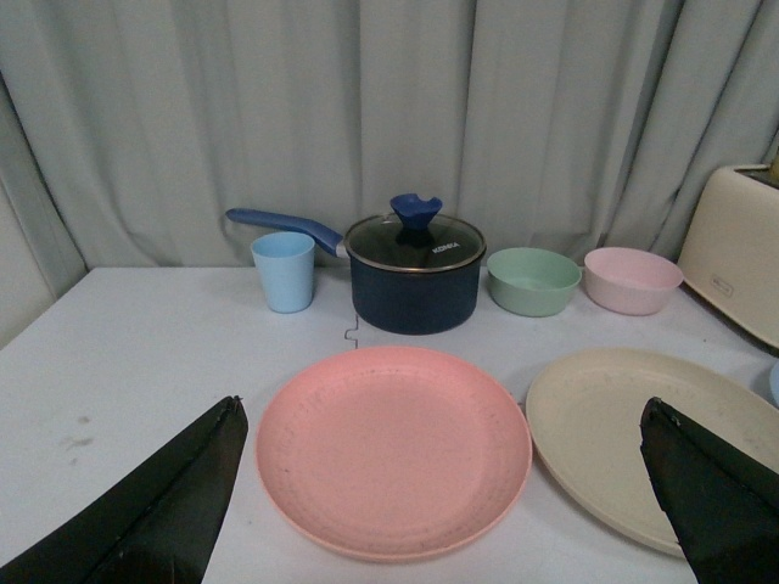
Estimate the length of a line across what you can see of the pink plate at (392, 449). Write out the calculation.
True span ≈ 21.8 cm
Opposite edges: (260, 472), (528, 434)
Apparent span = √((528 - 260)² + (472 - 434)²) = 271 px
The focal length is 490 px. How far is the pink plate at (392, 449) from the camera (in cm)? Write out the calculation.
Depth = focal length × true span / apparent span = 490 × 21.8 / 271 = 39.4 cm
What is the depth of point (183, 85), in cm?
54.5
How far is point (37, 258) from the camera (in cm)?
60.7
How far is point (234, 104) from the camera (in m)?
0.569
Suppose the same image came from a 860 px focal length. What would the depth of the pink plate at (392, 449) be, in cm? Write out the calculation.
Depth = focal length × true span / apparent span = 860 × 21.8 / 271 = 69.2 cm
